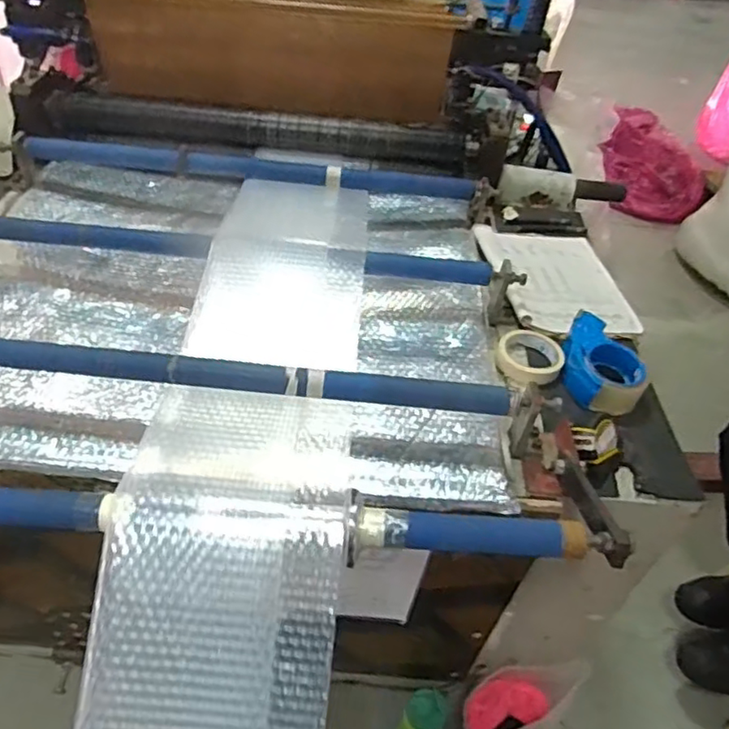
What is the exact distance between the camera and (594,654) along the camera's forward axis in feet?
4.823

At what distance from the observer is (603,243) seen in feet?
7.110

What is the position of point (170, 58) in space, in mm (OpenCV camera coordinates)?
(-410, -648, 1301)

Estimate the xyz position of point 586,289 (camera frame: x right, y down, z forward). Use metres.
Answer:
(0.378, -0.128, 1.078)

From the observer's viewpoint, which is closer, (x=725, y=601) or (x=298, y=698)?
(x=298, y=698)

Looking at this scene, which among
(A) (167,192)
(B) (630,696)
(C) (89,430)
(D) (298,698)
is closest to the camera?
(D) (298,698)

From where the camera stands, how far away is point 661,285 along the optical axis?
2056mm

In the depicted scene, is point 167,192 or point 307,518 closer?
point 307,518

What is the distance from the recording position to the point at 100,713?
1.812ft

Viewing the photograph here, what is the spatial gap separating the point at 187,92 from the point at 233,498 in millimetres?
1070

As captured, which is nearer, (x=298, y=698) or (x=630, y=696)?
(x=298, y=698)

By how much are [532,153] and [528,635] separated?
99.0 centimetres

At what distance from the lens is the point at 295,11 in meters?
1.261

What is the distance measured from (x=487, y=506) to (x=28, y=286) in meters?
0.757

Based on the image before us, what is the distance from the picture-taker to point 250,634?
577 millimetres

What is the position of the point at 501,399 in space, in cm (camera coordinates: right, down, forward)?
(16.0, 4.1, 73.7)

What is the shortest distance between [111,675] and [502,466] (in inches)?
19.40

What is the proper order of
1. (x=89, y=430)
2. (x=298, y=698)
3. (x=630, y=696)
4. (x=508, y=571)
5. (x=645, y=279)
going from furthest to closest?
1. (x=645, y=279)
2. (x=630, y=696)
3. (x=508, y=571)
4. (x=89, y=430)
5. (x=298, y=698)

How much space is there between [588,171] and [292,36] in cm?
115.6

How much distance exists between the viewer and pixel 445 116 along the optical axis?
50.62 inches

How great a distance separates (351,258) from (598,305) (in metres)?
0.429

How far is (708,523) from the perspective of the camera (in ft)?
4.439

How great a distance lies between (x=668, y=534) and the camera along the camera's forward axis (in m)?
0.860
